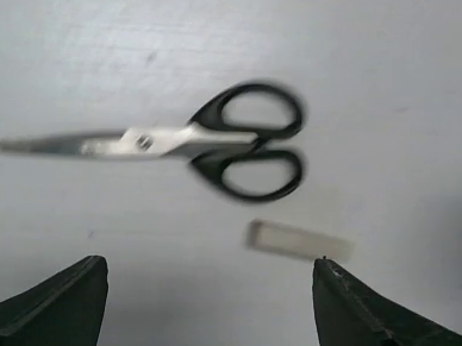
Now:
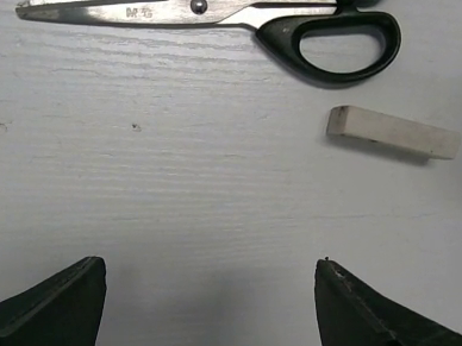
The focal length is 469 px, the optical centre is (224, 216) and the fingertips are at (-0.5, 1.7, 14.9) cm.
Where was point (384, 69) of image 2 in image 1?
[292, 191]
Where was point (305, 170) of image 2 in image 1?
[230, 268]
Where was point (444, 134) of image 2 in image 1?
[341, 243]
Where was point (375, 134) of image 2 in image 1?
[285, 243]
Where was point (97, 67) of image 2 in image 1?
[60, 189]
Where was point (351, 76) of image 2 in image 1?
[266, 197]
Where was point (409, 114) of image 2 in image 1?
[314, 226]
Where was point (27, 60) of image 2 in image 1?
[4, 183]
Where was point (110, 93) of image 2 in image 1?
[70, 209]
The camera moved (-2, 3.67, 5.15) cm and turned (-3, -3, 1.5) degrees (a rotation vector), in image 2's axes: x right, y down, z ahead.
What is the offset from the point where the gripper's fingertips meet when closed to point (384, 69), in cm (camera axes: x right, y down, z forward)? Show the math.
Same point in image 1: (292, 191)
Lens distortion: small
With the camera's turn undone = (292, 191) rotated by (3, 3, -1.5) degrees = (317, 164)
Shift in y = 164 − 69 = 95 px
Pixels from centre = 164 − 216 = -52 px
Depth = (focal length × move down − pixels from centre × move ahead) ÷ shift = (469 × 3.67 − (-52) × 5.15) ÷ 95 = (1721.23 − (-267.8)) ÷ 95 = 1989.03 ÷ 95 = 20.9 cm
Right of the camera = (x − centre x) × depth ÷ focal length = (384 − 224) × 20.9 ÷ 469 = 7.1 cm
Down from the camera = (y − centre y) × depth ÷ focal length = (69 − 216) × 20.9 ÷ 469 = -6.6 cm
From the fingertips = (right, down, depth) − fingertips = (7.1, -6.6, 20.9) − (-0.5, 1.7, 14.9) = (7.6, -8.3, 6.0) cm
Would the fingertips close on that exact spot? no
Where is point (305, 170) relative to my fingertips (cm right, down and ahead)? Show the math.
Same point in image 1: (230, 268)
Lens distortion: small
With the camera's turn undone = (230, 268) rotated by (3, 3, -1.5) degrees = (256, 243)
Shift in y = 243 − 170 = 73 px
Pixels from centre = 243 − 216 = 27 px
Depth = (focal length × move down − pixels from centre × move ahead) ÷ shift = (469 × 3.67 − 27 × 5.15) ÷ 73 = (1721.23 − 139.05) ÷ 73 = 1582.18 ÷ 73 = 21.7 cm
Right of the camera = (x − centre x) × depth ÷ focal length = (305 − 224) × 21.7 ÷ 469 = 3.7 cm
Down from the camera = (y − centre y) × depth ÷ focal length = (170 − 216) × 21.7 ÷ 469 = -2.1 cm
From the fingertips = (right, down, depth) − fingertips = (3.7, -2.1, 21.7) − (-0.5, 1.7, 14.9) = (4.2, -3.8, 6.8) cm
Would the fingertips close on that exact spot? no
